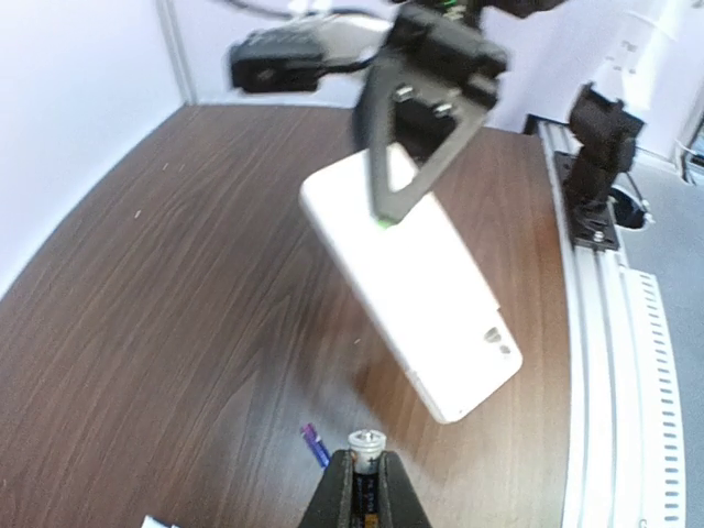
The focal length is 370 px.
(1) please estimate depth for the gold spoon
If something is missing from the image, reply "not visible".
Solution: not visible
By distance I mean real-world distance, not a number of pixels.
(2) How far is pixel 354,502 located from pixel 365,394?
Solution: about 20.5 centimeters
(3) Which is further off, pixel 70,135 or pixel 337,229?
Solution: pixel 70,135
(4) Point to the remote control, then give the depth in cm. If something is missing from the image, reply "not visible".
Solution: 418,297, 16.6 centimeters
